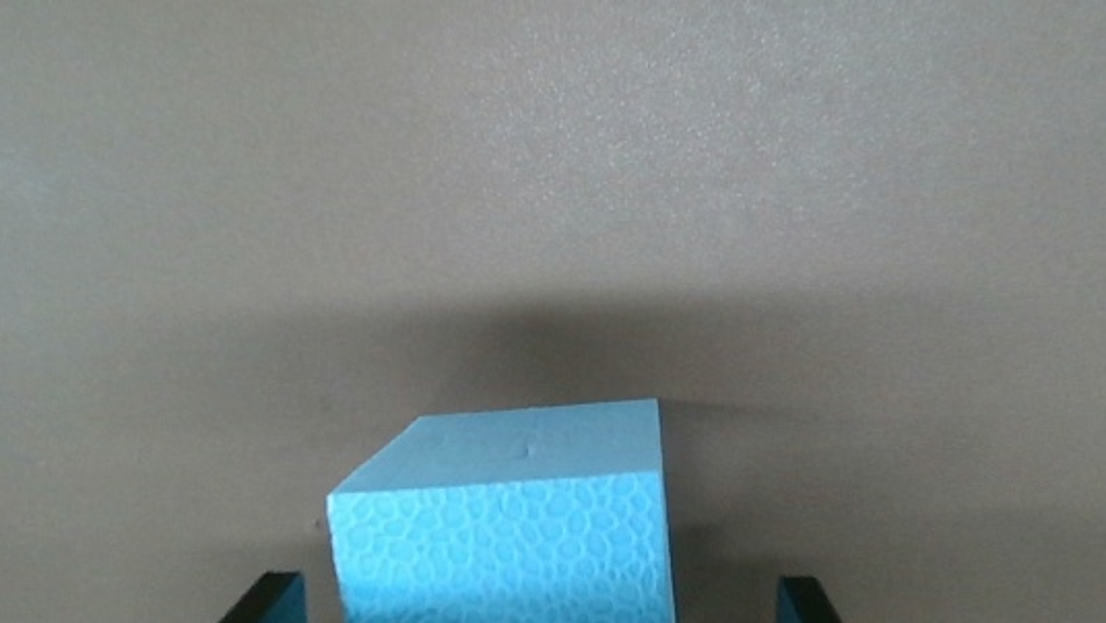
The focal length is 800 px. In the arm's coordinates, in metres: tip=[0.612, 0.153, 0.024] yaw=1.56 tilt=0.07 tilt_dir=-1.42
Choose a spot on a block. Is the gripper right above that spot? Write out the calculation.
Block: at (516, 601)
Spot straight below the gripper: (544, 591)
Error right in the picture ≈ 0.000 m
Error up in the picture ≈ 0.015 m
Picture right, in the arm's axes = (cos(yaw), sin(yaw)) = (cos(1.56), sin(1.56)) = (0.011, 1.000)
Picture up, in the arm's axes = (-sin(yaw), cos(yaw)) = (-1.000, 0.011)
Move = error right * picture right + error up * picture up = 0.000 * (0.011, 1.000) + 0.015 * (-1.000, 0.011) = (-0.015, 0.000) m
Target = tip + move = (0.612, 0.153) + (-0.015, 0.000) = (0.597, 0.153) m
Distance to move = sqrt((-0.015)^2 + 0.000^2) = 0.015 m
Lined up (within 0.02 m)? 0.015 < 0.02, so yes
